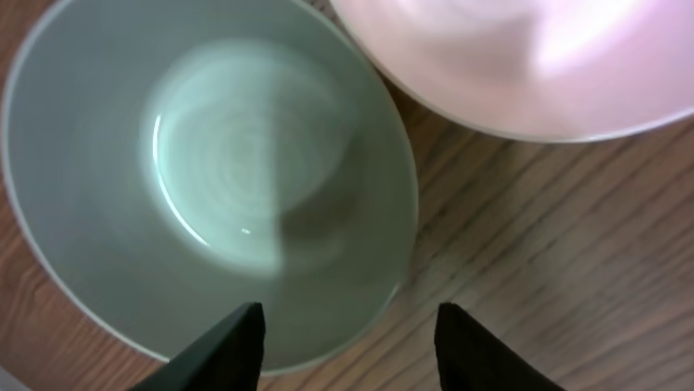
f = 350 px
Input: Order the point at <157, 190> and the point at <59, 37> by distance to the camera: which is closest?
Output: the point at <59, 37>
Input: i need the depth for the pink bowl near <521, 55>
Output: 12.0 centimeters
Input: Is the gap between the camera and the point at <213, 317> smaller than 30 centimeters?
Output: yes
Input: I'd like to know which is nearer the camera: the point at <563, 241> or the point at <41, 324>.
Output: the point at <563, 241>
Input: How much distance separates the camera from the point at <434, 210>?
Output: 14.1 centimeters
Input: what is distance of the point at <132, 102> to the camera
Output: 13.8 centimeters
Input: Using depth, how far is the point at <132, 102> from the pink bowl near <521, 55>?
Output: 14.6 centimeters
